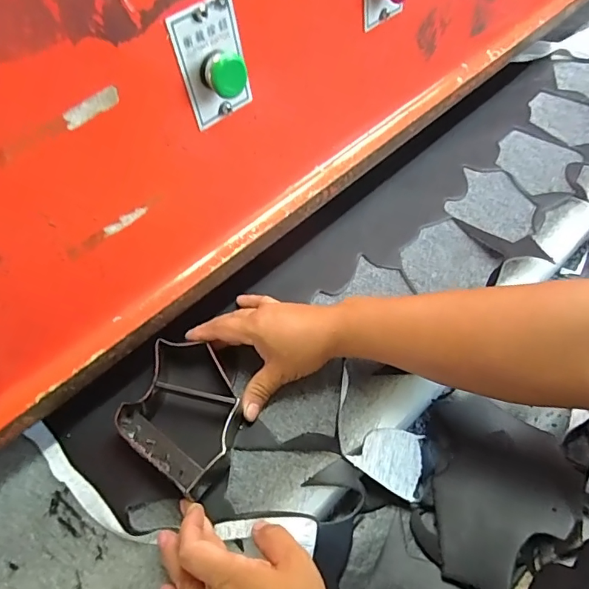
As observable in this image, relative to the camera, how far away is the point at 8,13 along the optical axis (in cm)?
27.6

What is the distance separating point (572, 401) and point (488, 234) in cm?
24.9

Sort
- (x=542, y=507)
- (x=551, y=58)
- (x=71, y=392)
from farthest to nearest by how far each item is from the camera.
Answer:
(x=551, y=58) > (x=71, y=392) > (x=542, y=507)

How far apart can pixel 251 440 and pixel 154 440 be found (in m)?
0.087

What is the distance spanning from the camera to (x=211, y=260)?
0.486m

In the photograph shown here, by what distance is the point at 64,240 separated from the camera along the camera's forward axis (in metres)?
0.376

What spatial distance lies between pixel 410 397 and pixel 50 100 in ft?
1.253

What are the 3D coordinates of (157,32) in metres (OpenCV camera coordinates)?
(-0.099, -0.189, 0.342)

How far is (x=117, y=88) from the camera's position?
1.123ft

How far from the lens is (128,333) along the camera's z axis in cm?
44.7

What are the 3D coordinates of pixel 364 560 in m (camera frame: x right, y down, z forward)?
(0.059, 0.224, 0.400)

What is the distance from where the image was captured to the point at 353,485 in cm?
40.2

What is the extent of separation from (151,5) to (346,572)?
45.8cm

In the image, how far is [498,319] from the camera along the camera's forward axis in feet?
1.179

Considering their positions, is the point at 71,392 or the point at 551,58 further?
the point at 551,58

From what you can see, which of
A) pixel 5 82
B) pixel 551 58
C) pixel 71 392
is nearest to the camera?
pixel 5 82

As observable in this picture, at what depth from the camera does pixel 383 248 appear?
561mm

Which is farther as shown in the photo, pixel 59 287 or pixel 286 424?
pixel 286 424

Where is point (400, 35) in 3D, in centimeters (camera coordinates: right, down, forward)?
(12.0, -29.4, 53.9)

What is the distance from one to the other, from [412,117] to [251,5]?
11.09 inches

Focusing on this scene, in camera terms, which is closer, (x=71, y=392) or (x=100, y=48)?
(x=100, y=48)

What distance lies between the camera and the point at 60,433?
457 mm

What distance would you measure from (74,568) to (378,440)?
0.889ft
